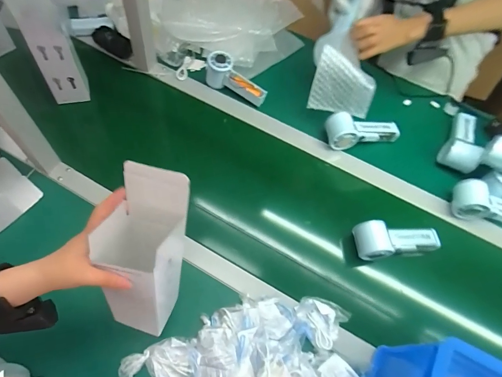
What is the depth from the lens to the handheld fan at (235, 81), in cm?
69.7
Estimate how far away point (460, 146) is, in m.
0.630
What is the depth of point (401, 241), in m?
0.545
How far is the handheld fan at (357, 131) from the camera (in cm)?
66.4
